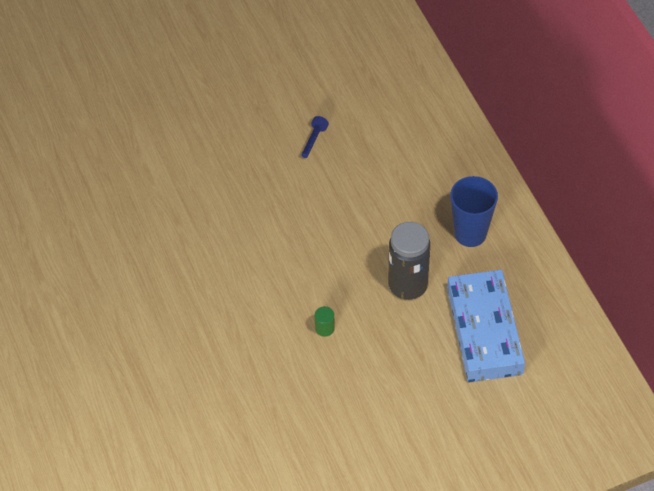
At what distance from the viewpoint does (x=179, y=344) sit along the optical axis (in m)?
2.61

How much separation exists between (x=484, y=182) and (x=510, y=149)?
958 millimetres

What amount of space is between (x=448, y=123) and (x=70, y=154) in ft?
2.14

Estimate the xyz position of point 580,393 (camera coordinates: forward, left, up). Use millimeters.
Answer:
(2546, -391, -228)

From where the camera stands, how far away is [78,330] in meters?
2.63

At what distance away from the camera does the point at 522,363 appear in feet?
8.31

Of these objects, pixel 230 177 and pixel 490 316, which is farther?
pixel 230 177

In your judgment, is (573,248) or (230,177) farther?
(573,248)

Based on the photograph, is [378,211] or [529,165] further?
[529,165]

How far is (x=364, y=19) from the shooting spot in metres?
2.98

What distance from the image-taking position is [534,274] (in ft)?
8.75

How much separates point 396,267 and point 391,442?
0.27 meters

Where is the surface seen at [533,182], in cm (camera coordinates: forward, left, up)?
(351.6, -44.1, 13.5)

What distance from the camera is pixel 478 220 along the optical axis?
2.62 m

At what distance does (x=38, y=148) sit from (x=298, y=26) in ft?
1.71

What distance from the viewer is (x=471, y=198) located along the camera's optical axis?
8.794ft

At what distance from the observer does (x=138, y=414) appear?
2.54 metres
